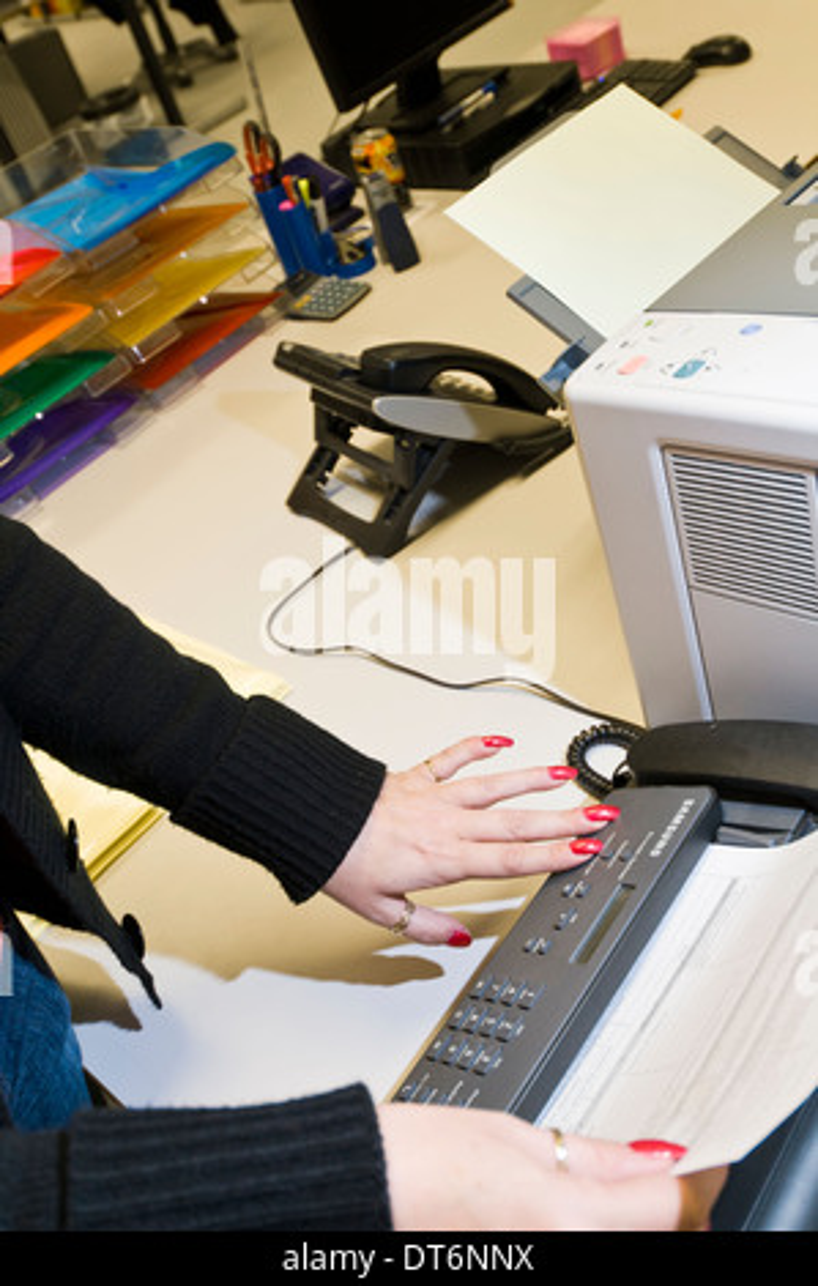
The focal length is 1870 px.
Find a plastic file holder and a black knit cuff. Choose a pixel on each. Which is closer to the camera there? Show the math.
Plastic file holder: pixel (140, 258), depth ≈ 186.6 cm
Black knit cuff: pixel (231, 1169), depth ≈ 99.9 cm
Comparison: 99.9 < 186.6
Closer to the camera: black knit cuff
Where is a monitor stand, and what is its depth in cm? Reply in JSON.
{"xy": [469, 132], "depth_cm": 198.2}
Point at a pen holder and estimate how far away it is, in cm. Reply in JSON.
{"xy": [305, 239], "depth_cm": 194.2}
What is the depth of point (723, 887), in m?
1.122
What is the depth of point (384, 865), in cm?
119.2
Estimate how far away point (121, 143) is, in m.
1.926
